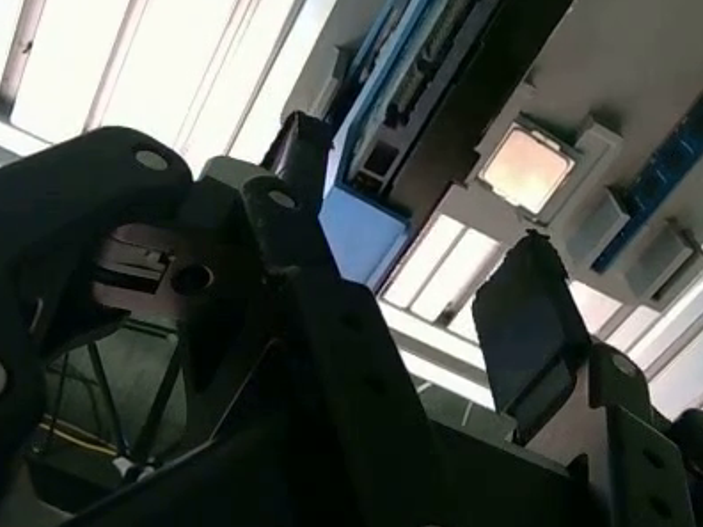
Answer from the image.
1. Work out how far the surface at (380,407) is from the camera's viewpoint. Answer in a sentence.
It's roughly 0.078 m from the lens.
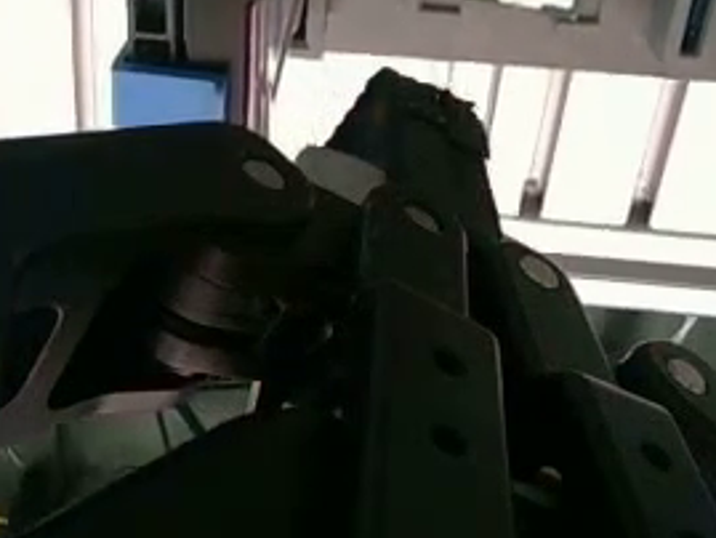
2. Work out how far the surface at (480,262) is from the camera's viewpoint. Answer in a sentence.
It's roughly 0.127 m from the lens.
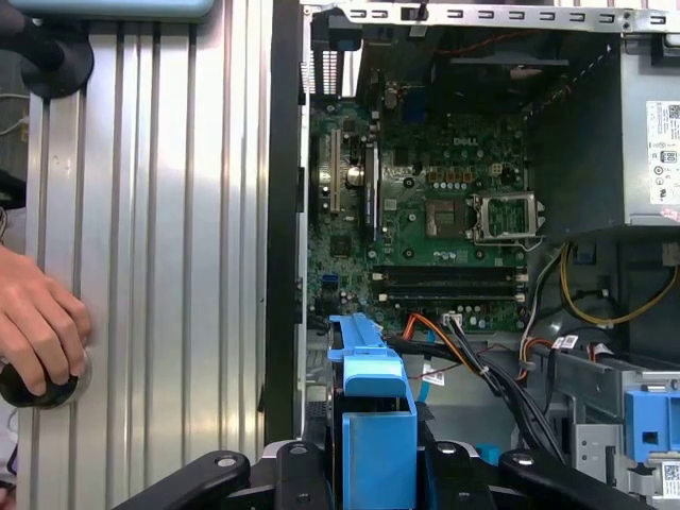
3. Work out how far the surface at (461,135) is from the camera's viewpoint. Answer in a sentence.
It's roughly 0.450 m from the lens.
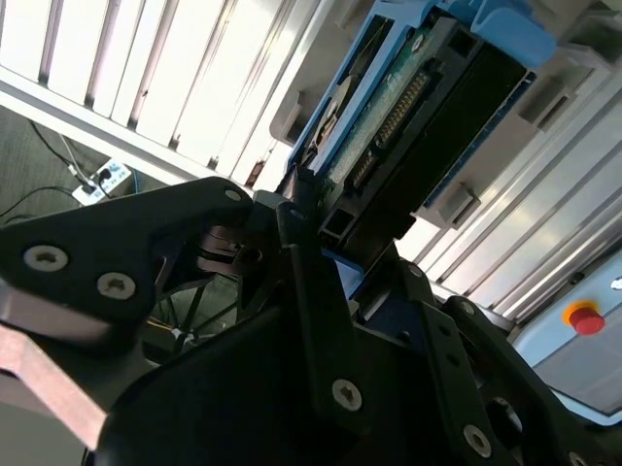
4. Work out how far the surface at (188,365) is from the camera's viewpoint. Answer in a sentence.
It's roughly 0.064 m from the lens.
